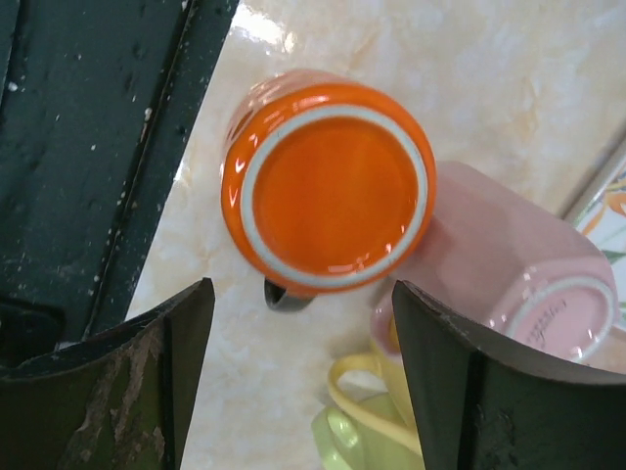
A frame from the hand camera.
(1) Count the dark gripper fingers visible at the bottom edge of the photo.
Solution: Two gripper fingers
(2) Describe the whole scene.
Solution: An orange mug with its base facing the camera lies on a shiny, cream-coloured surface, next to a pink mug. Below them are yellow and pale green items with a curved handle, and part of a white item with a leafy print shows at the right edge. A dark, worn surface fills the left side, and two dark gripper fingers reach in from the bottom.
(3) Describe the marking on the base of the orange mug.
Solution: A pale, whitish ring
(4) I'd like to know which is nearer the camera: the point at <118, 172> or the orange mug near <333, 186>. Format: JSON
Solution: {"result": "orange mug near <333, 186>"}
